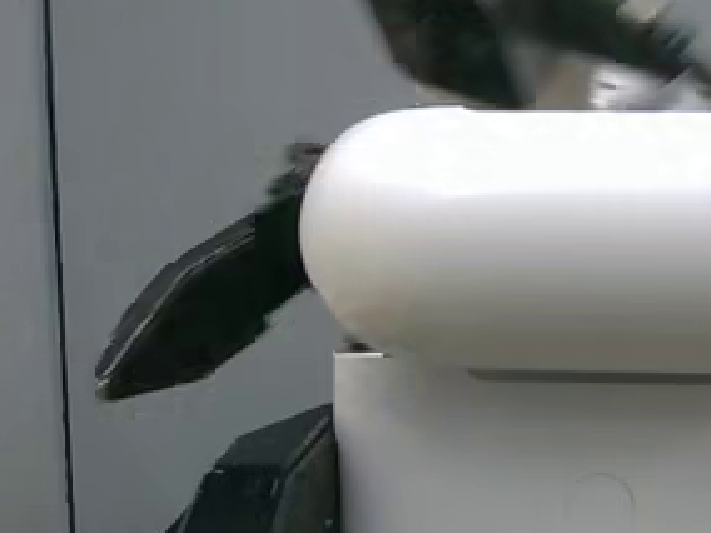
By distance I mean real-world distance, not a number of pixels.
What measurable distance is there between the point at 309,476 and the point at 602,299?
3.0cm

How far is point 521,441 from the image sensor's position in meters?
0.087

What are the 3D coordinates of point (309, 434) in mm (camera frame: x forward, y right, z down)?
(92, -4, 16)

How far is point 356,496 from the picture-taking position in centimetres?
9.1

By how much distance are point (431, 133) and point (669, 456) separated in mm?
35

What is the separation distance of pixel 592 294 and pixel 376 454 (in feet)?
0.087

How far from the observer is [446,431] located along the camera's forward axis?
0.088 m

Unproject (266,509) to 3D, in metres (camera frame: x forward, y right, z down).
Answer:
(0.077, -0.007, 0.019)

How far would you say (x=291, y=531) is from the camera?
0.252 feet

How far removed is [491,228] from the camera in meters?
0.077

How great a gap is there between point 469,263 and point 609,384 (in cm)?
2.0

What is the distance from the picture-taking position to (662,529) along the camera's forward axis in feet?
0.277

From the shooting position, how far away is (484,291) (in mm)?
78

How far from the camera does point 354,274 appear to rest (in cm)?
8.1

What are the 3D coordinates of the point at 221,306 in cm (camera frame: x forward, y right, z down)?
(23.3, -3.0, 1.0)

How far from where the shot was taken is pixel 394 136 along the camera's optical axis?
83 millimetres
